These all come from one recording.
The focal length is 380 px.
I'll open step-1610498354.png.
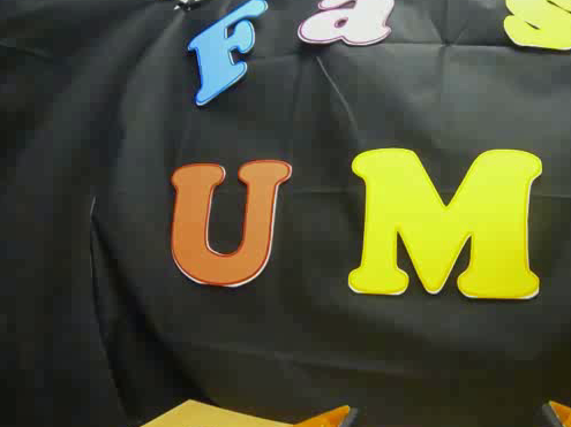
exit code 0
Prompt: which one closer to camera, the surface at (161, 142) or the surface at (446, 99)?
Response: The surface at (446, 99).

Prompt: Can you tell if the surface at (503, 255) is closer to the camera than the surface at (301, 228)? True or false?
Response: True.

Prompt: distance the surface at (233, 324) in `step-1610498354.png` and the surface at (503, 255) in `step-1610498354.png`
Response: 544 mm.

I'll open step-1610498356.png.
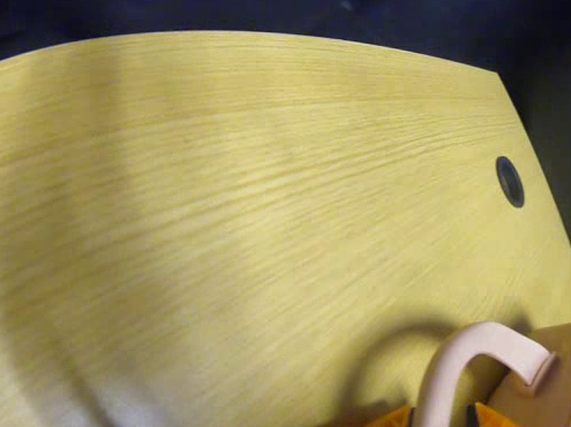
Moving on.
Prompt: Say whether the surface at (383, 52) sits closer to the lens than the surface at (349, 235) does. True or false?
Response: False.

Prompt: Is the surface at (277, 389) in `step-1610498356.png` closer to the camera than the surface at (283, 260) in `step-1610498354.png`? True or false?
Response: True.

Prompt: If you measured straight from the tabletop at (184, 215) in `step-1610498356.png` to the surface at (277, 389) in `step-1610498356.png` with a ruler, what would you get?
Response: 66 mm.

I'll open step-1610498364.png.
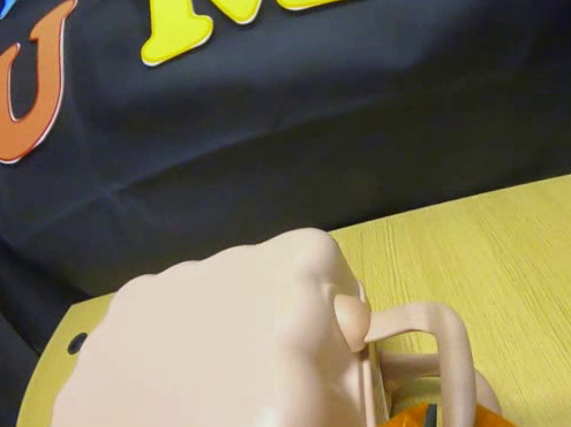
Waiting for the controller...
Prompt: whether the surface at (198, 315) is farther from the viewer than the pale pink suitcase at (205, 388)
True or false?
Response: True.

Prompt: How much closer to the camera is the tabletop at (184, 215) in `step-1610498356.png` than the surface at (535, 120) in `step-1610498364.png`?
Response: 269 mm.

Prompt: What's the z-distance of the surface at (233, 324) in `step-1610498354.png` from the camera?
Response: 726 mm.

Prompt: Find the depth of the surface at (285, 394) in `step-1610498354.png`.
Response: 661 mm.

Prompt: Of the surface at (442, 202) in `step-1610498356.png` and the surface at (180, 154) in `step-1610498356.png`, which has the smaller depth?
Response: The surface at (180, 154) in `step-1610498356.png`.

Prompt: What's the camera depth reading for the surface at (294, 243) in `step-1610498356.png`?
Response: 129 mm.

